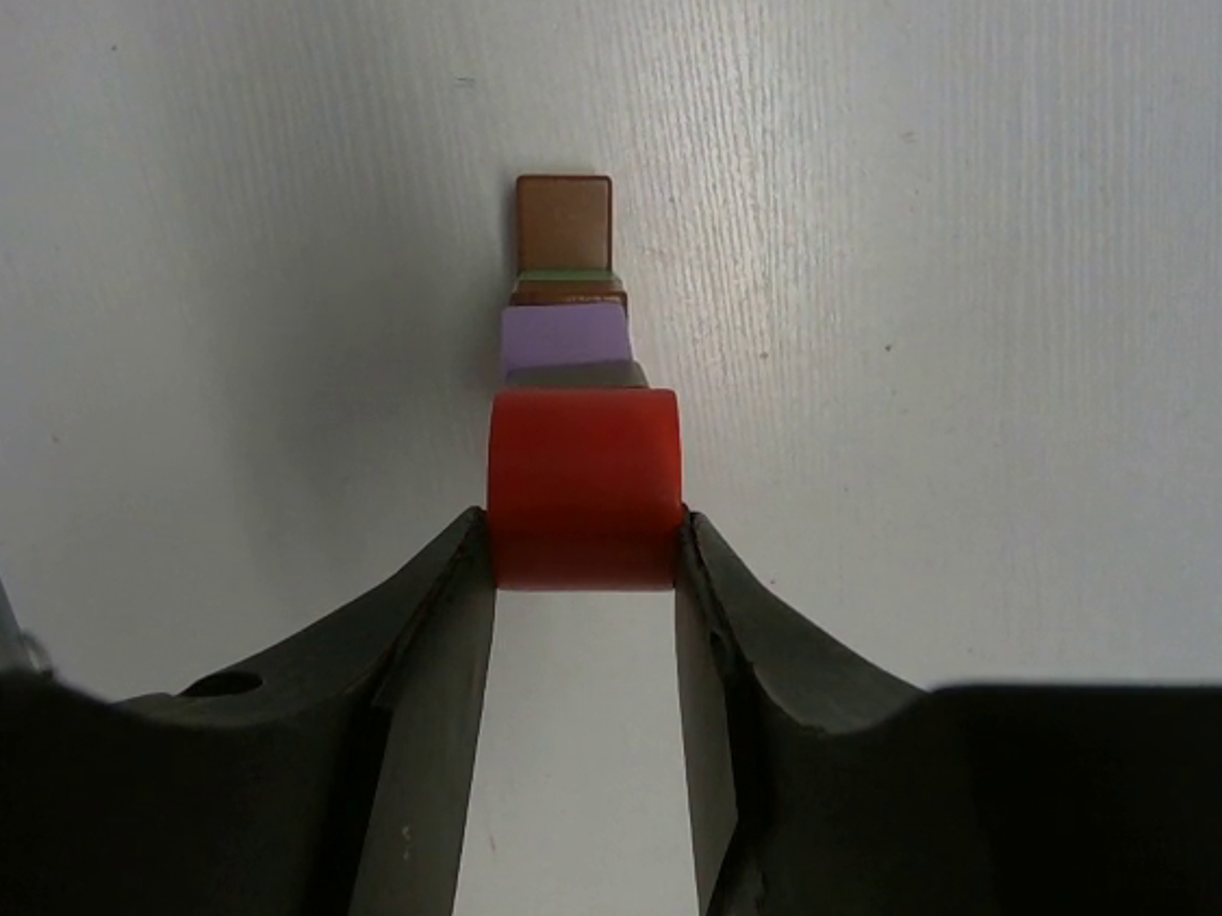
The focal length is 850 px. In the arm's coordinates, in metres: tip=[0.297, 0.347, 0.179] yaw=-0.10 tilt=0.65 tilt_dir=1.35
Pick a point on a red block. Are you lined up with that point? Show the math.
Red block: at (587, 511)
Going straight down, the gripper lands at: (587, 526)
Gap right in the picture: about -0.001 m
Gap up in the picture: about 0.006 m
Picture right, in the arm's axes = (cos(yaw), sin(yaw)) = (cos(-0.10), sin(-0.10)) = (0.995, -0.100)
Picture up, in the arm's axes = (-sin(yaw), cos(yaw)) = (0.100, 0.995)
Move = gap right * picture right + gap up * picture up = -0.001 * (0.995, -0.100) + 0.006 * (0.100, 0.995) = (0.000, 0.006) m
Goal = tip + move = (0.297, 0.347) + (0.000, 0.006) = (0.297, 0.353) m
Length of the move = sqrt(0.000^2 + 0.006^2) = 0.006 m
Lined up (within 0.02 m)? 0.006 < 0.02, so yes
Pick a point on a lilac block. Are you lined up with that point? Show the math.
Lilac block: at (563, 333)
Going straight down, the gripper lands at: (587, 526)
Gap right in the picture: about -0.003 m
Gap up in the picture: about 0.026 m
Picture right, in the arm's axes = (cos(yaw), sin(yaw)) = (cos(-0.10), sin(-0.10)) = (0.995, -0.100)
Picture up, in the arm's axes = (-sin(yaw), cos(yaw)) = (0.100, 0.995)
Move = gap right * picture right + gap up * picture up = -0.003 * (0.995, -0.100) + 0.026 * (0.100, 0.995) = (0.000, 0.026) m
Goal = tip + move = (0.297, 0.347) + (0.000, 0.026) = (0.297, 0.373) m
Length of the move = sqrt(0.000^2 + 0.026^2) = 0.026 m
Lined up (within 0.02 m)? 0.026 >= 0.02, so no
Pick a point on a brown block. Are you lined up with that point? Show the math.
Brown block: at (563, 211)
Going straight down, the gripper lands at: (587, 526)
Gap right in the picture: about -0.001 m
Gap up in the picture: about 0.056 m
Picture right, in the arm's axes = (cos(yaw), sin(yaw)) = (cos(-0.10), sin(-0.10)) = (0.995, -0.100)
Picture up, in the arm's axes = (-sin(yaw), cos(yaw)) = (0.100, 0.995)
Move = gap right * picture right + gap up * picture up = -0.001 * (0.995, -0.100) + 0.056 * (0.100, 0.995) = (0.005, 0.056) m
Goal = tip + move = (0.297, 0.347) + (0.005, 0.056) = (0.302, 0.403) m
Length of the move = sqrt(0.005^2 + 0.056^2) = 0.056 m
Lined up (within 0.02 m)? 0.056 >= 0.02, so no
